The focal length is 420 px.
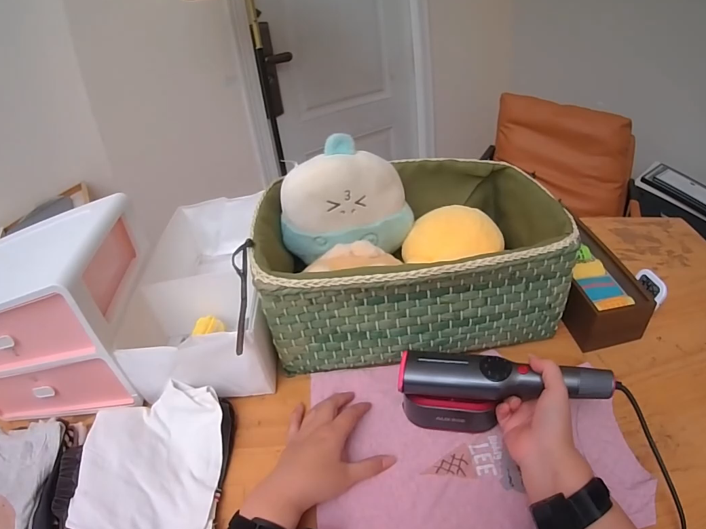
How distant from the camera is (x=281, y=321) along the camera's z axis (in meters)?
0.480

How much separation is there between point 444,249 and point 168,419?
0.444 meters

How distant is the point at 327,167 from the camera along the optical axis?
562 millimetres

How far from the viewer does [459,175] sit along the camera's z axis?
0.680 metres

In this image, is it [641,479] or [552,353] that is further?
[552,353]

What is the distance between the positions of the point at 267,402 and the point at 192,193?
1.247 m

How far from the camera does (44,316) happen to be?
0.418 meters

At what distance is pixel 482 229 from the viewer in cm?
60.2

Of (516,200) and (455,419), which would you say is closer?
(455,419)

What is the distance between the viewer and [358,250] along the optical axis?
0.559 meters

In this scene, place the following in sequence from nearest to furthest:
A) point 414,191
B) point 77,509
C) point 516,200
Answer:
1. point 77,509
2. point 516,200
3. point 414,191

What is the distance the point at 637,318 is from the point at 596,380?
7.68 inches

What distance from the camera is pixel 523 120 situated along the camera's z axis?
1401 millimetres

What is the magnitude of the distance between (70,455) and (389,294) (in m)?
0.481

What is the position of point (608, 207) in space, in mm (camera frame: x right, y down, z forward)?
(1024, -268, 1460)

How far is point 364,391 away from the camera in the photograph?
1.660 feet

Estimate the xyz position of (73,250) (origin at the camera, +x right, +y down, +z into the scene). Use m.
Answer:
(-0.405, -0.037, 0.510)

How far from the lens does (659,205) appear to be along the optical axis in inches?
52.72

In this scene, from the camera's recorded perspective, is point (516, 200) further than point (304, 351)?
Yes

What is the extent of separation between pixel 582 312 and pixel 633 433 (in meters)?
0.175

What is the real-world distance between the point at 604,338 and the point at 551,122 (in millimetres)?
1055

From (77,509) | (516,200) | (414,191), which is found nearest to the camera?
(77,509)

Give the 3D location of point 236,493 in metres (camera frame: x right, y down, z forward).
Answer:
(-0.136, 0.256, 0.410)
